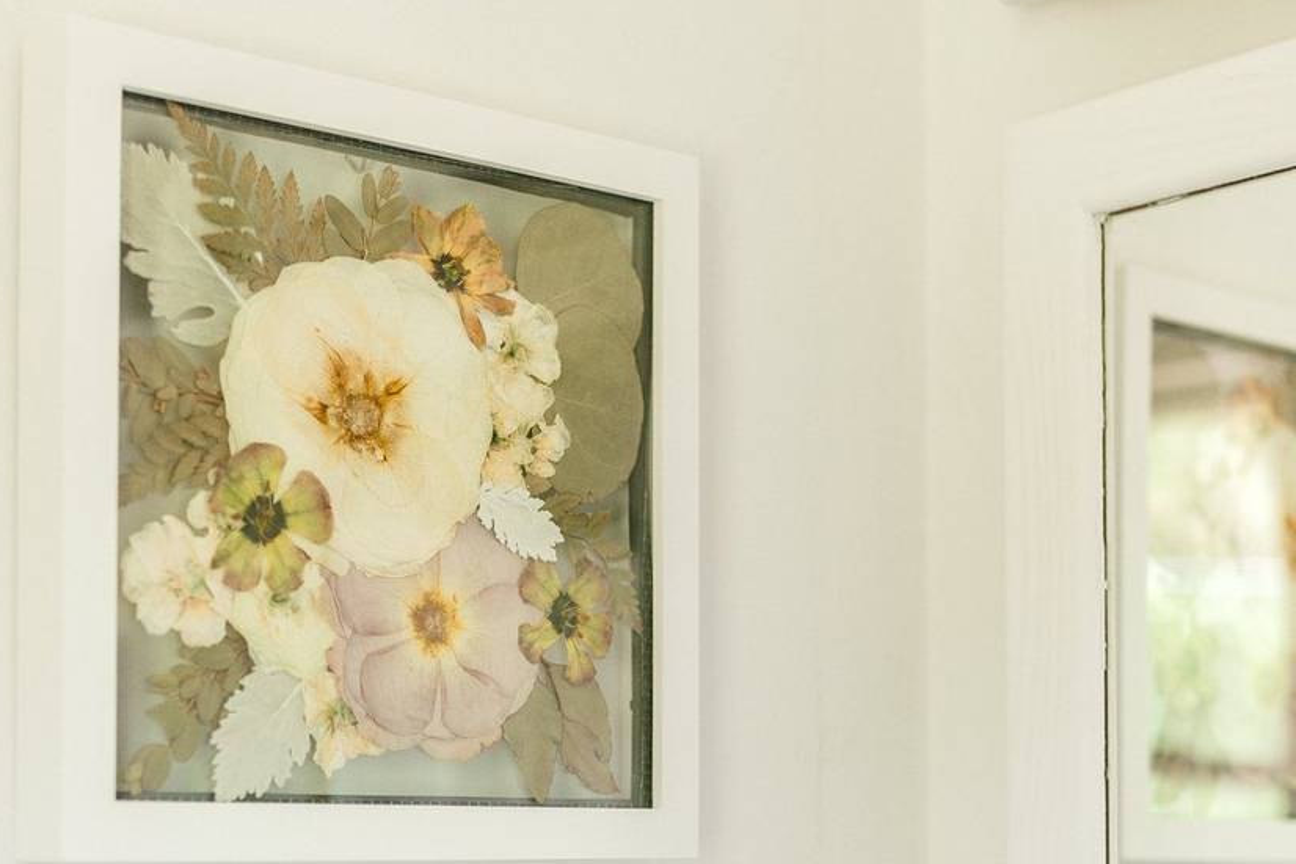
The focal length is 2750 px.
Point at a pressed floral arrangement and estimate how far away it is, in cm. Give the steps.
Location: (375, 472)
Edges: (313, 134), (438, 798)
Size in pixels = sqrt((438 - 313)^2 + (798 - 134)^2) = 676 px
Physical size: about 23.3 cm
Distance = focal length * physical size / size in pixels = 2750 * 23.3 / 676 = 94.8 cm
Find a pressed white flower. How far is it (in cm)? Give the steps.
Location: (366, 402)
Edges: (294, 267), (441, 546)
Size in pixels = sqrt((441 - 294)^2 + (546 - 267)^2) = 315 px
Physical size: about 10.9 cm
Distance = focal length * physical size / size in pixels = 2750 * 10.9 / 315 = 95.2 cm
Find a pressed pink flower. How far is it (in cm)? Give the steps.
Location: (436, 648)
Edges: (389, 748), (490, 532)
Size in pixels = sqrt((490 - 389)^2 + (748 - 532)^2) = 238 px
Physical size: about 8.3 cm
Distance = focal length * physical size / size in pixels = 2750 * 8.3 / 238 = 95.9 cm
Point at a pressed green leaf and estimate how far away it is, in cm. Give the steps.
Location: (173, 246)
Edges: (134, 143), (211, 344)
Size in pixels = sqrt((211 - 134)^2 + (344 - 143)^2) = 215 px
Physical size: about 7.1 cm
Distance = focal length * physical size / size in pixels = 2750 * 7.1 / 215 = 90.8 cm
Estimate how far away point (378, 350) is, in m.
0.952
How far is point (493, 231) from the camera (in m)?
0.997
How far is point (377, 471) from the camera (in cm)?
94.6
